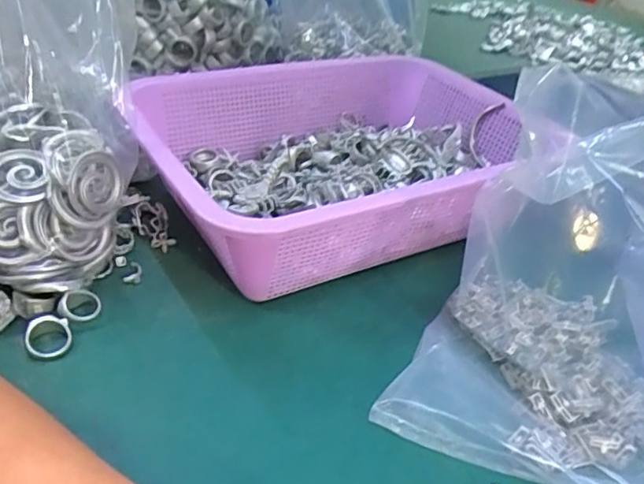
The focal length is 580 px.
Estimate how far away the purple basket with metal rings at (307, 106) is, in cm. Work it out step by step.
Opposite edges: (151, 158), (520, 123)
True size ~ 28.9 cm
Size in the image = sqrt((520 - 151)**2 + (158 - 123)**2) = 371 px
Depth = focal length * true size / size in the image = 580 * 28.9 / 371 = 45.2 cm
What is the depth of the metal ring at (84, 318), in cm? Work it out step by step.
Opposite edges: (57, 305), (101, 305)
True size ~ 2.6 cm
Size in the image = 101 - 57 = 44 px
Depth = focal length * true size / size in the image = 580 * 2.6 / 44 = 34.3 cm
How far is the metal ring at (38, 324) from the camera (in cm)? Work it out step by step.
Opposite edges: (24, 337), (72, 337)
True size ~ 2.6 cm
Size in the image = 72 - 24 = 48 px
Depth = focal length * true size / size in the image = 580 * 2.6 / 48 = 31.4 cm
